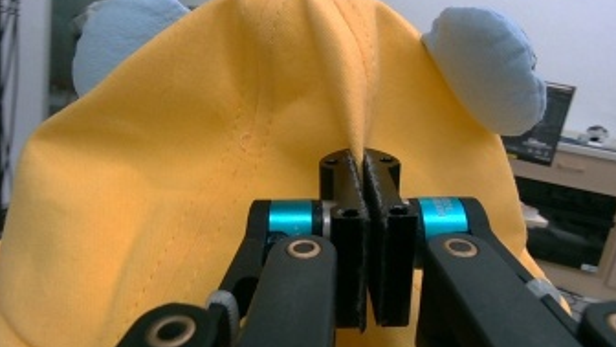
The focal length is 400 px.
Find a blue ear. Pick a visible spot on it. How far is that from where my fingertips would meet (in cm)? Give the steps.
Where the fingertips would meet: pixel (346, 186), depth ≈ 11.2 cm
Blue ear: pixel (479, 46), depth ≈ 14.6 cm
Forward = object depth - fingertip depth = 14.6 - 11.2 = 3.4 cm
Right of the fingertips ≈ 5.1 cm
Down from the fingertips ≈ -4.9 cm
Distance = √(forward² + right² + down²) = √(3.4² + 5.1² + (-4.9)²) = 7.8 cm
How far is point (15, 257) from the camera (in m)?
0.127
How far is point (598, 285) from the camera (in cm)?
225.8
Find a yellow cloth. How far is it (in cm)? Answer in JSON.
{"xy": [290, 76], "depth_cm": 14.9}
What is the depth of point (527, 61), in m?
0.141
